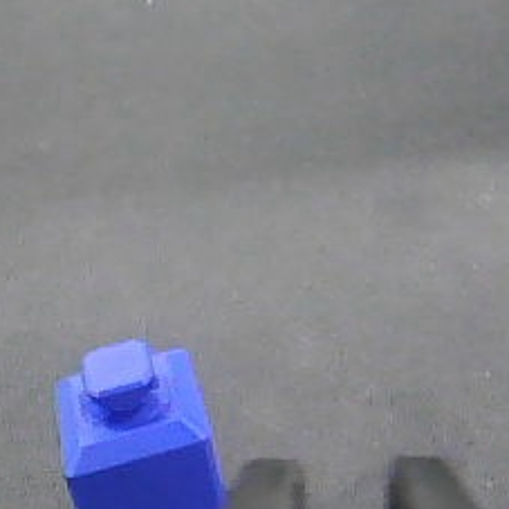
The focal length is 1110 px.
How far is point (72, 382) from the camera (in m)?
0.366
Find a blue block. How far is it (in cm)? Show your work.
Pixel: (135, 431)
Opposite edges: (70, 491), (214, 450)
Span in the image = √((214 - 70)² + (491 - 450)²) = 150 px
Physical span ≈ 4.5 cm
Distance from the camera = focal length · physical span / span in the image = 1110 · 4.5 / 150 = 33.3 cm
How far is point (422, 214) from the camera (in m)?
0.549
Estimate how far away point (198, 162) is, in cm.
60.9
